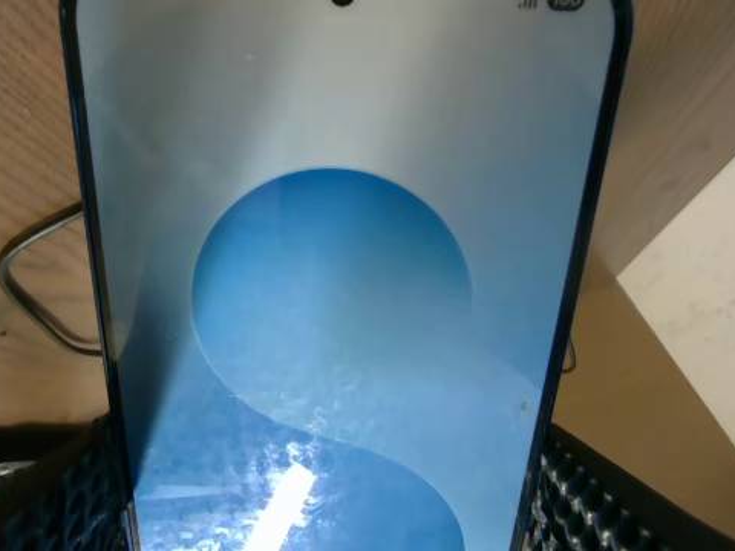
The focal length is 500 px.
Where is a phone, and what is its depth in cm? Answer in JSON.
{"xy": [343, 147], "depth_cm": 7.1}
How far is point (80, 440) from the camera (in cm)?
8.5
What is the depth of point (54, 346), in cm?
31.9
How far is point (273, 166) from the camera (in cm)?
7.2
